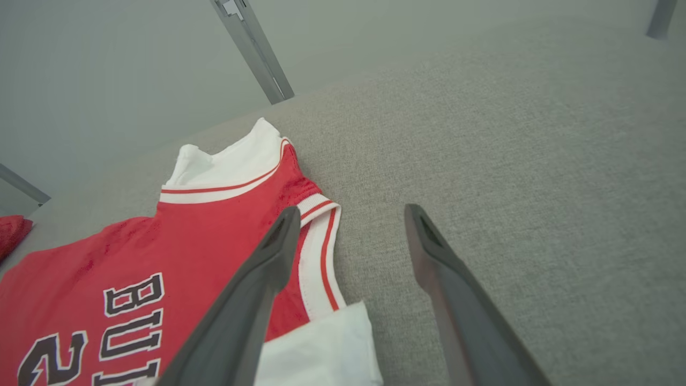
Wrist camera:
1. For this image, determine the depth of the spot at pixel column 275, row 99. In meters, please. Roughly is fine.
Maybe 0.73 meters.
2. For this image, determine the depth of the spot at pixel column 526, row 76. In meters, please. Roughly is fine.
Maybe 0.24 meters.
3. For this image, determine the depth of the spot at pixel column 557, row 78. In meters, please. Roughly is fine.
Maybe 0.22 meters.
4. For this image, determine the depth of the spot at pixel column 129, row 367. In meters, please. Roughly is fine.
Maybe 0.17 meters.
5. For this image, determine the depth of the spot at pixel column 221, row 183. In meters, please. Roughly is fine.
Maybe 0.26 meters.
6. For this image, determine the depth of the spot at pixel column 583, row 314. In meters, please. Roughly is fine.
Maybe 0.11 meters.
